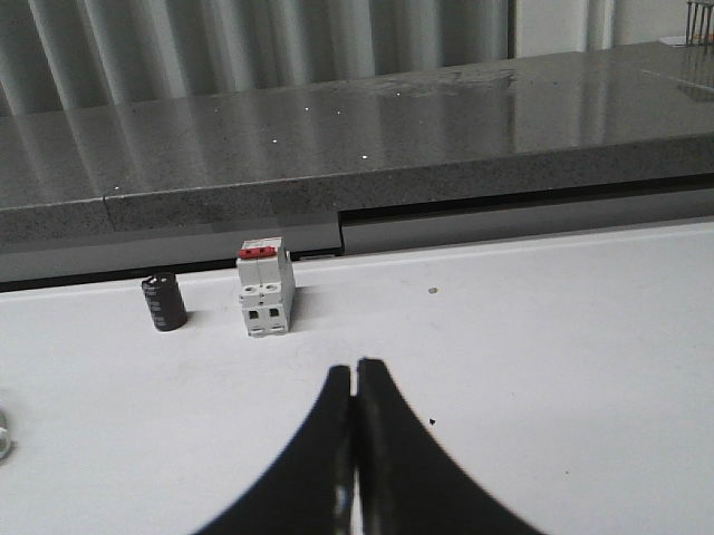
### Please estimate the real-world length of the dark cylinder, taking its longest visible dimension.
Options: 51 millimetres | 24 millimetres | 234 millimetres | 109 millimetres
51 millimetres

